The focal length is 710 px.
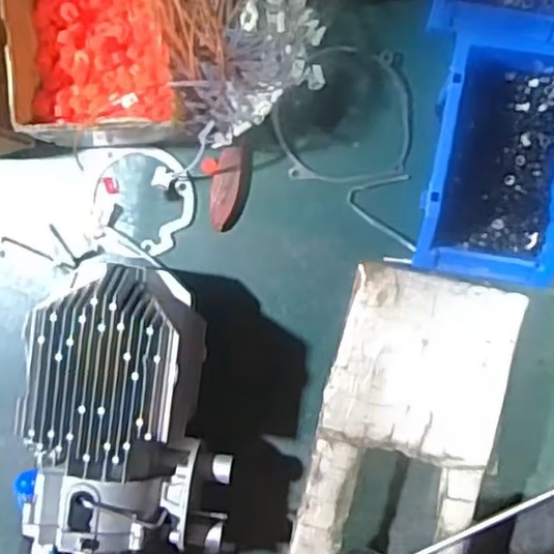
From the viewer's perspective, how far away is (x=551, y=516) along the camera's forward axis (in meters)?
0.633

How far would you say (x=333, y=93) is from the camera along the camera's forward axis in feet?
2.068

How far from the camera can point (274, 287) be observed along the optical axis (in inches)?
25.42

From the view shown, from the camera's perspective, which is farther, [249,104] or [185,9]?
[249,104]

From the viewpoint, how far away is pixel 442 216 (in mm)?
592

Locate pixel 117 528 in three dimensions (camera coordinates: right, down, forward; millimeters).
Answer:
(-127, 200, 555)

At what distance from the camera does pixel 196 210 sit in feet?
2.123

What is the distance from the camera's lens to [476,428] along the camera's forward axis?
57.3 centimetres

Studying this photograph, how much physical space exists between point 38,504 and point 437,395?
1.084ft

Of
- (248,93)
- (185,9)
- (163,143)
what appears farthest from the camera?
(163,143)

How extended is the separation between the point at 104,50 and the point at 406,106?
26.0 cm

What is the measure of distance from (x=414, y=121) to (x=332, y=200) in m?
0.097

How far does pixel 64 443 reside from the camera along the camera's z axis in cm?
54.2

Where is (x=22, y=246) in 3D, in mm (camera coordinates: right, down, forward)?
(-240, -28, 673)

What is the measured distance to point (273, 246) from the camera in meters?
0.645

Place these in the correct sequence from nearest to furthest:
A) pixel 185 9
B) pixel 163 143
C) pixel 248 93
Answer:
pixel 185 9 → pixel 248 93 → pixel 163 143

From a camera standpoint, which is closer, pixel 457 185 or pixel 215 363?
pixel 457 185

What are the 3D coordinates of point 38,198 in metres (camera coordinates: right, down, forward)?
(-0.221, -0.073, 0.664)

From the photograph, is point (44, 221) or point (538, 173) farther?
point (44, 221)

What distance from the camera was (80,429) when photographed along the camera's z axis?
0.540 metres

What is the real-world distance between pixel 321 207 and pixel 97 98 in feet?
0.688

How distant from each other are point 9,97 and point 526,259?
1.411ft

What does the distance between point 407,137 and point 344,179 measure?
0.065 meters
